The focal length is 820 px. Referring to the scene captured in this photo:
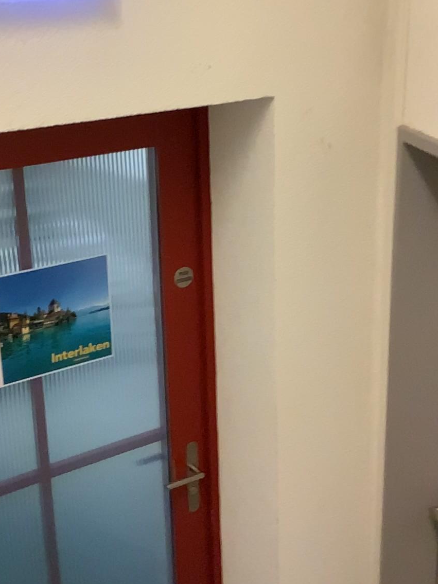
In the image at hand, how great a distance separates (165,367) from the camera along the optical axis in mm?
2374

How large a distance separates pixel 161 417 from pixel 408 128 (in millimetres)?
1091

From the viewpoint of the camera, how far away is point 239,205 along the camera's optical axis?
211cm

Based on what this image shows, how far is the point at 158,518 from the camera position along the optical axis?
8.31 feet

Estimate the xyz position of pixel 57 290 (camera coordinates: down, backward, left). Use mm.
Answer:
(-3, -2076, 408)

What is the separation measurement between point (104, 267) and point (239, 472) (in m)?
0.71

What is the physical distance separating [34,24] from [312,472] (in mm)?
1394

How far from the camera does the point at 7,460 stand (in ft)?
7.13

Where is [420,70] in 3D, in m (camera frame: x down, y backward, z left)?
(-0.49, -1.82, -0.44)

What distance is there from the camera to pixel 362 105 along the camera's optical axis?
2.01 meters

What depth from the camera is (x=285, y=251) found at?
6.62ft

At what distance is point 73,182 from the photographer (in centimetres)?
311

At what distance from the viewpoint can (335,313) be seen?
220cm

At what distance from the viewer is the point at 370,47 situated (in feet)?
6.46

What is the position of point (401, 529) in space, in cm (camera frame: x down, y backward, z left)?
(65, -238, -50)
